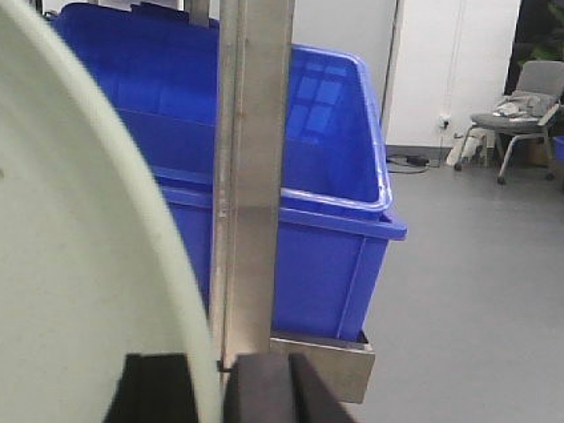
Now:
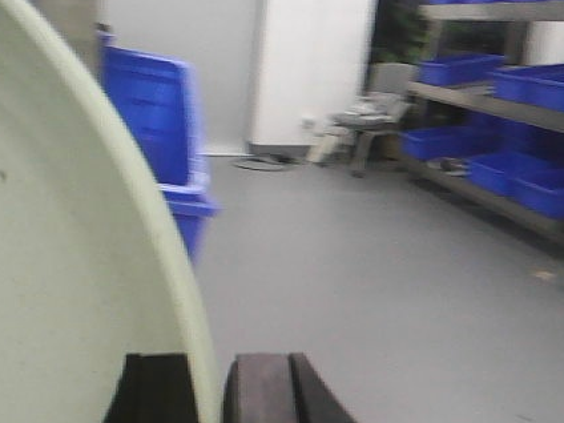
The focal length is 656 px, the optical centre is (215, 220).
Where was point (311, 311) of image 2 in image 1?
[450, 333]
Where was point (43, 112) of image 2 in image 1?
moved
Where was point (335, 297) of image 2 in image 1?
[478, 318]
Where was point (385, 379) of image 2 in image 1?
[538, 418]
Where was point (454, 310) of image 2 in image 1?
out of view
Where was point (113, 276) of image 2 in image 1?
moved
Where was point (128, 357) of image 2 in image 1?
on the gripper
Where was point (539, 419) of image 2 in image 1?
out of view
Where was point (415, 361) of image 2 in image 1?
out of view
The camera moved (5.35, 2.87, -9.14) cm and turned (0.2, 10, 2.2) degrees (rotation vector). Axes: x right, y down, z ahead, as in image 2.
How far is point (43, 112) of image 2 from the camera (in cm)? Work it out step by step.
Same point in image 1: it moved, so can't triangulate
Estimated depth ≈ 12.5 cm
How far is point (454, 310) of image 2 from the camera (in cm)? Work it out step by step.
Same point in image 1: out of view, so can't triangulate
Estimated depth ≈ 242.6 cm
